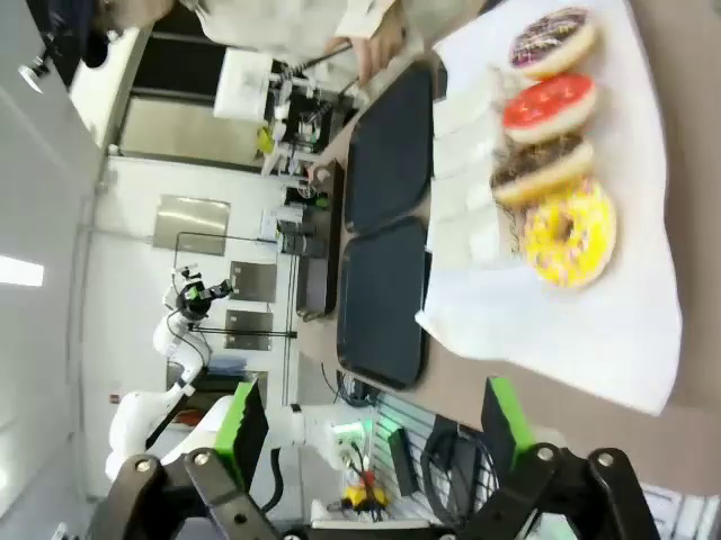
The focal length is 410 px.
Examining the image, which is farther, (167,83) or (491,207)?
(167,83)

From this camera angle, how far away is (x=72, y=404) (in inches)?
119.59

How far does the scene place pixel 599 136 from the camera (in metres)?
0.286

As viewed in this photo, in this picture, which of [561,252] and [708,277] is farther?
[561,252]

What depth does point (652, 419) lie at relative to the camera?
239mm

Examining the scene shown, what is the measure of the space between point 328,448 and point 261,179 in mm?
3366

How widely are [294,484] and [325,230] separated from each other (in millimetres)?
3424

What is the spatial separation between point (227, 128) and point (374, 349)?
374.2 cm

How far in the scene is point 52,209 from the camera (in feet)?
8.312

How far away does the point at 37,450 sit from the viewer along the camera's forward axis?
2.318 meters

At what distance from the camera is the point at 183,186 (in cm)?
366.2

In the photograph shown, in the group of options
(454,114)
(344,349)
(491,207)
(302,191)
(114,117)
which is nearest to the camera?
(491,207)

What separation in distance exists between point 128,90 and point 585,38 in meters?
4.311

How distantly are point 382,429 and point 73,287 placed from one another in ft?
11.078

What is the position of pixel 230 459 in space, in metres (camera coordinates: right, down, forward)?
(-0.035, 0.049, 0.099)

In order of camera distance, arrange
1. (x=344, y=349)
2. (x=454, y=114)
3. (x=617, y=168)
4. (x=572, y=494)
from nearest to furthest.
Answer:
(x=572, y=494) → (x=617, y=168) → (x=454, y=114) → (x=344, y=349)

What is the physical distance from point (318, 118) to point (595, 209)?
3.142 m

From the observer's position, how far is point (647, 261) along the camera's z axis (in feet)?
0.777

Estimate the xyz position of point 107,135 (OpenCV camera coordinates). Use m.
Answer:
(-2.403, -1.352, 3.181)

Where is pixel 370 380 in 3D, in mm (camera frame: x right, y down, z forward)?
(15, 173, 673)

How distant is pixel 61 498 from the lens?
101.28 inches

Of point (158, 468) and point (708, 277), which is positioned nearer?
point (158, 468)

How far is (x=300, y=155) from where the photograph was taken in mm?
3085
